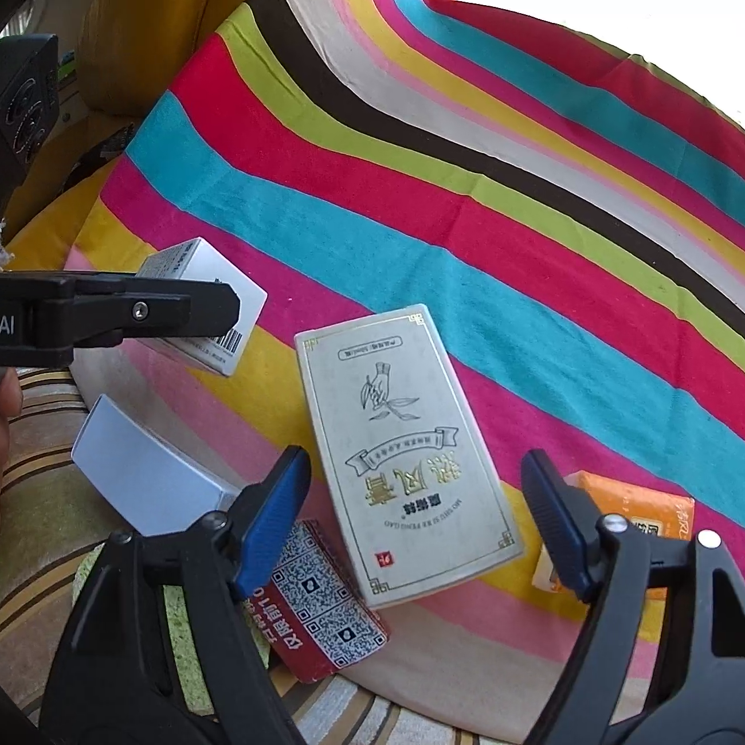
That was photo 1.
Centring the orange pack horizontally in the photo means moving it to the left.
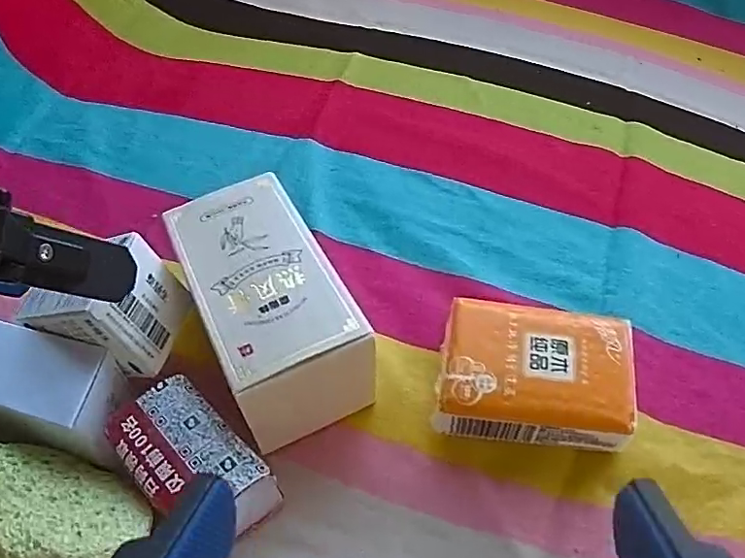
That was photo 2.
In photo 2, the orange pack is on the right.
